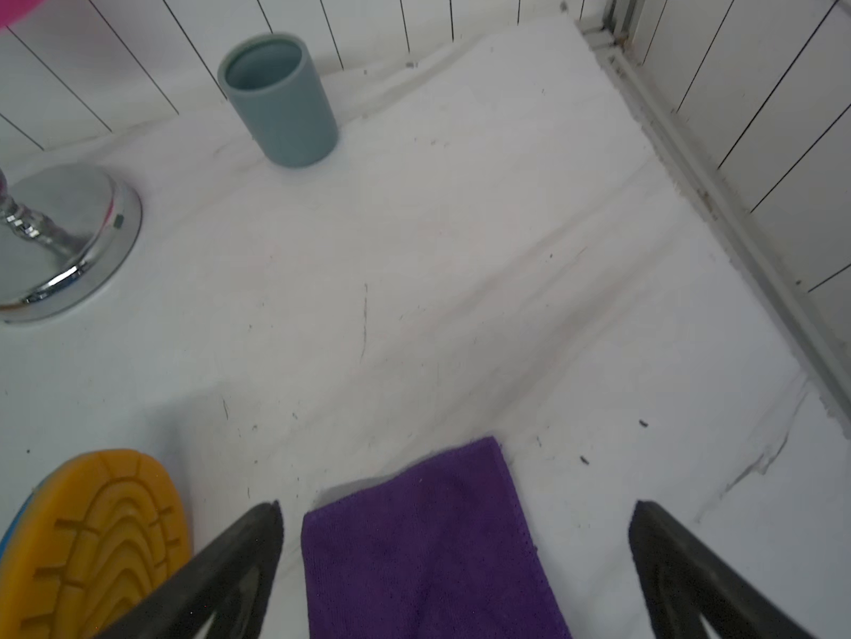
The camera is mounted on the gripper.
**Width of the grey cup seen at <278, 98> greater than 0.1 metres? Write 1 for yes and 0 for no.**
0

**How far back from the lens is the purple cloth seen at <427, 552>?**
19.7 centimetres

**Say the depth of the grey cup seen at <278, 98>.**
28.4 centimetres

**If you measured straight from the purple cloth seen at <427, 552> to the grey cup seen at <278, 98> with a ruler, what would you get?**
32.1 centimetres

